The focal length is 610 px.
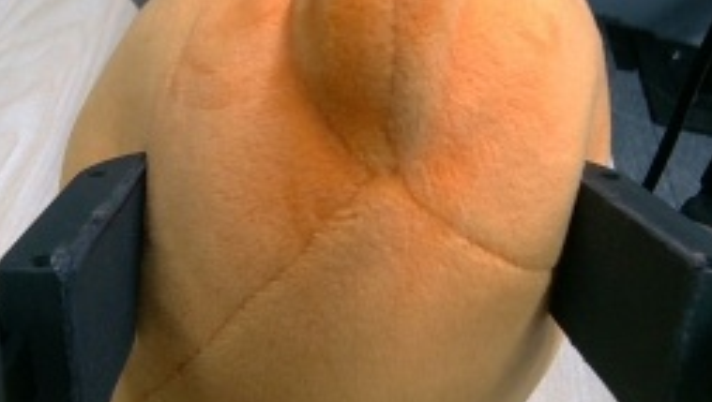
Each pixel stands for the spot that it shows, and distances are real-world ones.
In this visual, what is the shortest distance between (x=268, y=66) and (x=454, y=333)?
1.63 inches

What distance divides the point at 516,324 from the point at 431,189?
0.98 inches

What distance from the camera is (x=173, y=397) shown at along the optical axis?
81mm

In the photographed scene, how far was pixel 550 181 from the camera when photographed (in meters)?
0.082

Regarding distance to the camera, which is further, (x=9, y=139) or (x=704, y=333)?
(x=9, y=139)

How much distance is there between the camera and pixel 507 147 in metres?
0.078

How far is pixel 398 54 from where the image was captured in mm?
70

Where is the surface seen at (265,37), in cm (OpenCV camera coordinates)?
(-1.2, -2.1, 7.6)

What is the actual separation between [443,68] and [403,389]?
4.1 cm

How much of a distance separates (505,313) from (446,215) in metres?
0.018

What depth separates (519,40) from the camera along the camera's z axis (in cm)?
7.8

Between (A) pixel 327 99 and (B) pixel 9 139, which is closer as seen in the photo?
(A) pixel 327 99

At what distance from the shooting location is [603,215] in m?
0.084

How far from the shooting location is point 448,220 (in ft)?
0.253

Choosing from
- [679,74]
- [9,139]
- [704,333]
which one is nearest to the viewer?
[704,333]

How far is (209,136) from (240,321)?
0.94 inches

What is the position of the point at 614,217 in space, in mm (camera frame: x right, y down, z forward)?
(33, 2, 82)

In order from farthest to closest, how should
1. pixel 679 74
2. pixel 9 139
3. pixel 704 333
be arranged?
pixel 679 74, pixel 9 139, pixel 704 333

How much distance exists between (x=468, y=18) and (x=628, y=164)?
1280mm

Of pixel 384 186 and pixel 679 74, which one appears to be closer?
pixel 384 186

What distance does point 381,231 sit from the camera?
0.075 meters

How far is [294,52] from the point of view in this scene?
0.245ft

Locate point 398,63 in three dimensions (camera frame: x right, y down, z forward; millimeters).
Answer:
(5, -16, 70)
